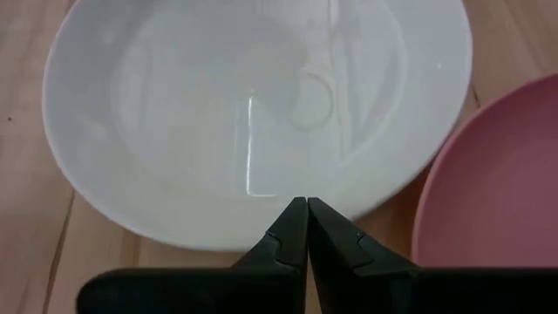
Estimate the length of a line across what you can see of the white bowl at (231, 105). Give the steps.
Actual span ≈ 19.5 cm
Edge pixels: (44, 124), (452, 124)
Apparent span = 452 - 44 = 408 px
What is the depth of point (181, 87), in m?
0.172
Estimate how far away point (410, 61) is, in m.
0.149
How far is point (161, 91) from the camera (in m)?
0.171
